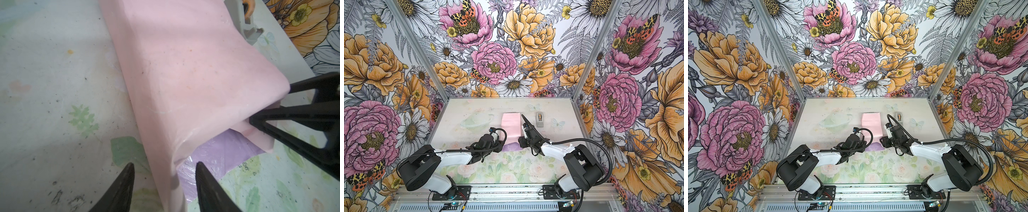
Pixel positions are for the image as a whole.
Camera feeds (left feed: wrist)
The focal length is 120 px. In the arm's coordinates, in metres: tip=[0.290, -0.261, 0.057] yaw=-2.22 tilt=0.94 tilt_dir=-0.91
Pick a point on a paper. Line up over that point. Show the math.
Paper: pixel (184, 73)
Where the gripper would land: (165, 170)
Offset right in the picture ≈ 0.005 m
Offset up in the picture ≈ 0.064 m
Picture right, in the arm's axes = (cos(yaw), sin(yaw)) = (cos(-2.22), sin(-2.22)) = (-0.605, -0.797)
Picture up, in the arm's axes = (-sin(yaw), cos(yaw)) = (0.797, -0.605)
Move = offset right × picture right + offset up × picture up = 0.005 × (-0.605, -0.797) + 0.064 × (0.797, -0.605) = (0.048, -0.043) m
New position = tip + move = (0.290, -0.261) + (0.048, -0.043) = (0.338, -0.304) m
Distance to move = √(0.048² + (-0.043)²) = 0.064 m
Lined up to begin with (within 0.02 m)? 0.064 ≥ 0.02, so no
